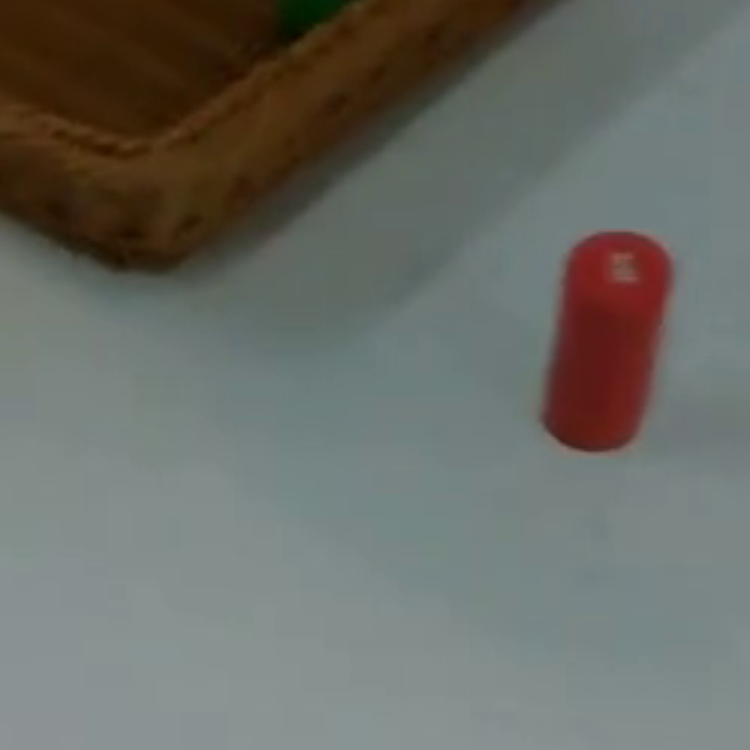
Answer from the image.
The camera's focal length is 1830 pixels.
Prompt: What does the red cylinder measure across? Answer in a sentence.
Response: The red cylinder is roughly 27 mm across.

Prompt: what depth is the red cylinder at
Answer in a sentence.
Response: The red cylinder lies at roughly 479 mm from the camera.

